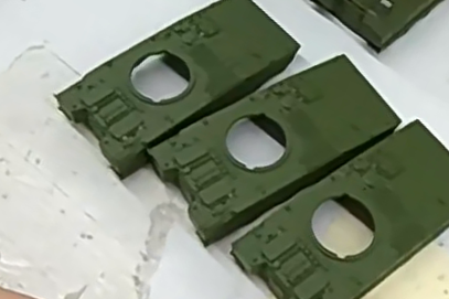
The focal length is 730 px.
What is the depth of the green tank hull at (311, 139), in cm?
31.7
